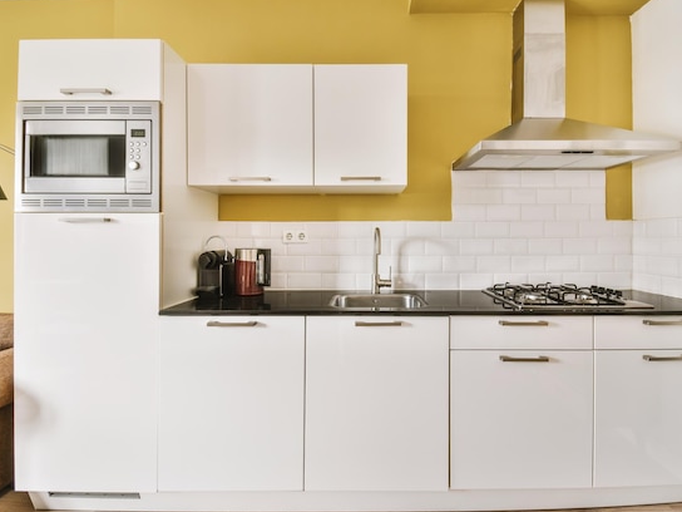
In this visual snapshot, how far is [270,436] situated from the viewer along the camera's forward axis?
2016 mm

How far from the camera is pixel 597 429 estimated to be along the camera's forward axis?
2010 mm

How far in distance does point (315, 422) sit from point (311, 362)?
271 mm

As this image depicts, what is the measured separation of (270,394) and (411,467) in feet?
2.35

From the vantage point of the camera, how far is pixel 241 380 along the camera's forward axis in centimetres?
201

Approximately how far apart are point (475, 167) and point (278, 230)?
1.23 metres

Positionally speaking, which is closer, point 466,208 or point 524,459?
point 524,459

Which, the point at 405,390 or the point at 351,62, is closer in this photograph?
the point at 405,390

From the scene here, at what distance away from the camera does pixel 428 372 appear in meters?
2.00

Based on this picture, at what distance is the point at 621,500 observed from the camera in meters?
2.11

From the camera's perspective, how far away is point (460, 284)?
8.83 ft

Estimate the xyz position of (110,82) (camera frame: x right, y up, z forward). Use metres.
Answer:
(-1.06, 0.80, 2.05)

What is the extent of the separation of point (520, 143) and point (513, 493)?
1.64 meters

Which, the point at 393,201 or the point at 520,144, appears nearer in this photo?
the point at 520,144

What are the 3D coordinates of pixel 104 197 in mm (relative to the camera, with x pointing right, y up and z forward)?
(-1074, 266, 2031)

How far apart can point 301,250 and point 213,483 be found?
1312 mm

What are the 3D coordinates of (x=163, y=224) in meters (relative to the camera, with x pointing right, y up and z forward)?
(-0.82, 0.15, 2.07)

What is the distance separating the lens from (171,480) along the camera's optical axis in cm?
203

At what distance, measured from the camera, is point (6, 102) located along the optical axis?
290 centimetres

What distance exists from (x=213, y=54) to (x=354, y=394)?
7.00 ft

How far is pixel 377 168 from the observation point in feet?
7.61
